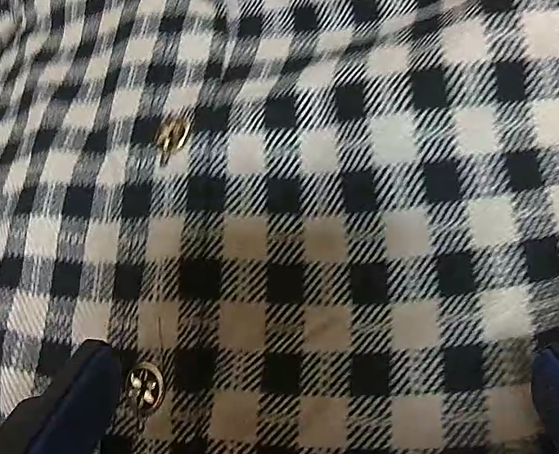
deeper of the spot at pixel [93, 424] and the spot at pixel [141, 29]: spot at pixel [141, 29]
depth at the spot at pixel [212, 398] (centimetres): 13.9
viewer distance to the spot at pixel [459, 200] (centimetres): 13.9
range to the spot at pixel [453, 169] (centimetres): 14.1
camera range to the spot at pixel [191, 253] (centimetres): 15.7
